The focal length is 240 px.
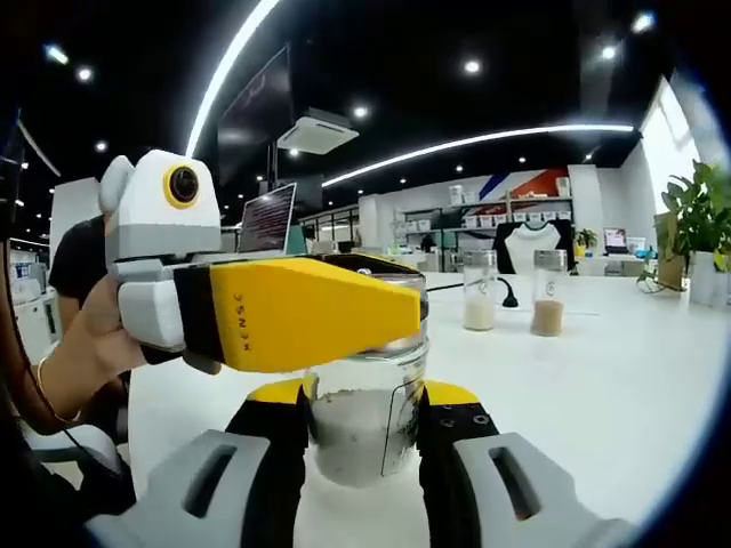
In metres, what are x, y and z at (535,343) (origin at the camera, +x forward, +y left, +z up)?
(0.255, -0.233, -0.093)

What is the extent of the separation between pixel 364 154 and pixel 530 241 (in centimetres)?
428.6

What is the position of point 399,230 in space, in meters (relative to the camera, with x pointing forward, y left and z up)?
(5.527, -0.858, 1.035)

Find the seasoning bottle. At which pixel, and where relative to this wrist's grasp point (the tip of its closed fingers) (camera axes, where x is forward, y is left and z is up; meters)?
(362, 418), offset (-0.053, 0.011, 0.004)

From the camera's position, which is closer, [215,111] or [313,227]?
[215,111]

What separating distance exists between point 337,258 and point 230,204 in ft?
21.176

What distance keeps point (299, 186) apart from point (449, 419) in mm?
2194

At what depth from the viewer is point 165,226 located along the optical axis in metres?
0.091

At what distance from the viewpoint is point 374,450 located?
0.076m

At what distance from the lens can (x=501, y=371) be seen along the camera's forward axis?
0.209m

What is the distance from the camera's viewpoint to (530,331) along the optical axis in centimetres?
29.5

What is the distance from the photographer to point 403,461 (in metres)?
0.083

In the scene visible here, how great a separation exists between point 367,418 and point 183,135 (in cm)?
404.8

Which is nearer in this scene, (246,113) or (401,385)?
(401,385)

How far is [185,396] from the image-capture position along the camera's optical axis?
173 millimetres

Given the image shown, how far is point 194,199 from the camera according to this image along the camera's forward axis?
0.111 metres

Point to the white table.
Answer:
[594,399]

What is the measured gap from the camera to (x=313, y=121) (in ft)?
8.248
